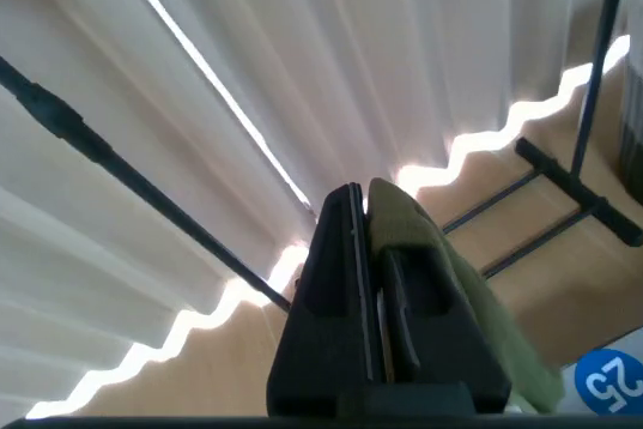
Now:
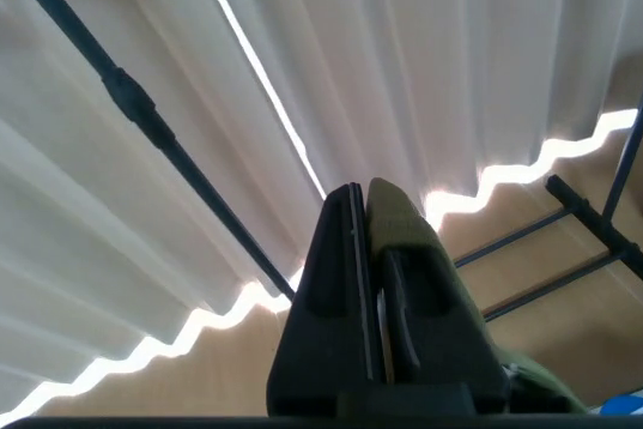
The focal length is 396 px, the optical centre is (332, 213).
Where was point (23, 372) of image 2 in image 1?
[19, 395]
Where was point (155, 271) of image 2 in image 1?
[131, 279]
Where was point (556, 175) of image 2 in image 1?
[524, 138]
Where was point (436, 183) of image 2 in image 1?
[406, 159]
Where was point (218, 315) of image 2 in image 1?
[204, 315]
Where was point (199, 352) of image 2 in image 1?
[189, 354]
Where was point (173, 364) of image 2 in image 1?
[164, 368]
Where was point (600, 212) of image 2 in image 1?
[568, 170]
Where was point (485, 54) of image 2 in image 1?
[437, 23]
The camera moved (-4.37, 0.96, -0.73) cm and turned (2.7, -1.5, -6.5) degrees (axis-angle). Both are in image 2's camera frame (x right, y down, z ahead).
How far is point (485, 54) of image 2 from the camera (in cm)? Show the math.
Same point in image 1: (437, 23)
Lens distortion: small
With the camera's turn undone = (437, 23) rotated by (-2.7, 1.5, 6.5) degrees = (465, 57)
Disparity in x = 465 - 485 = -20 px
Pixels from centre = 465 - 332 = 133 px
Depth = (focal length * move right - pixels from centre * move ahead) / disparity = (396 * (-4.37) - 133 * (-0.73)) / (-20) = (-1730.52 - (-97.09)) / (-20) = -1633.43 / (-20) = 81.7 cm
